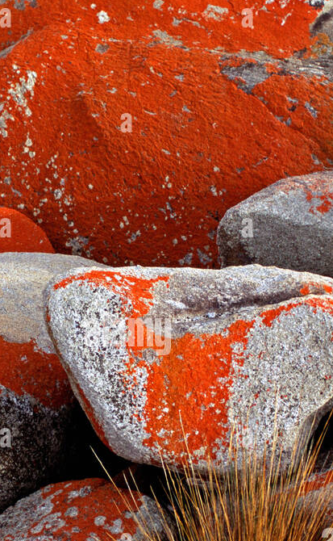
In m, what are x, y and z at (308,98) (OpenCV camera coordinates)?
(0.70, -0.85, 4.65)

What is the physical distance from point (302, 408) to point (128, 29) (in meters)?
2.90

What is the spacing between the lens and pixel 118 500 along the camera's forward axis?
295 centimetres

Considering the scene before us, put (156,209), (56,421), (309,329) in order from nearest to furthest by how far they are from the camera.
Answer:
(309,329), (56,421), (156,209)

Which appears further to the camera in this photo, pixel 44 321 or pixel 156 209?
pixel 156 209

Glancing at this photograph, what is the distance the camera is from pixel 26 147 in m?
4.84

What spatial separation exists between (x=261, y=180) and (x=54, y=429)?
185 cm

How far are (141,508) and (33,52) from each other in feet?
9.47

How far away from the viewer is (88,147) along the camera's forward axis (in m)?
4.75

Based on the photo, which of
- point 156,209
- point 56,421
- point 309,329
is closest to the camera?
point 309,329

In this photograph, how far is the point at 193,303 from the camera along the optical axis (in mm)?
3007

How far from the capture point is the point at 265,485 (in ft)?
8.67

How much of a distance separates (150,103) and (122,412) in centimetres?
236

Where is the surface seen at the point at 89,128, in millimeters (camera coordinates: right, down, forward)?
(-402, -724, 4765)

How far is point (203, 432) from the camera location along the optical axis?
9.05 feet

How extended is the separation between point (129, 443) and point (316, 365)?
2.05 ft

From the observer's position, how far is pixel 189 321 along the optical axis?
2.92m

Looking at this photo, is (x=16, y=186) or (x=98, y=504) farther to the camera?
(x=16, y=186)

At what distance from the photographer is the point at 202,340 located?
2.84 meters

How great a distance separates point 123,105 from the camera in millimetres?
4762

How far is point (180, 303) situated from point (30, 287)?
3.54ft

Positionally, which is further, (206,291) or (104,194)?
(104,194)

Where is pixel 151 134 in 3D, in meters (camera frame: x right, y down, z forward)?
(-0.08, -0.68, 4.71)
